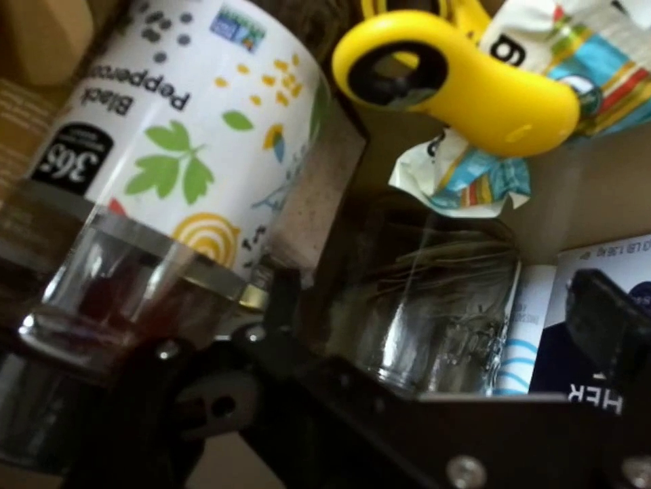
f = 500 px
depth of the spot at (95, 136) Approximately 12.3 cm.
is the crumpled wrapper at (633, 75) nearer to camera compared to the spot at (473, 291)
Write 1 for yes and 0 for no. 1
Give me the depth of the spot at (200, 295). Approximately 13.2 cm.
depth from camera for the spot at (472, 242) Approximately 26.1 cm.
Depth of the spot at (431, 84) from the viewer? Approximately 12.6 cm.
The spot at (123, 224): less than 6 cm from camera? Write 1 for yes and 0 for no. 0
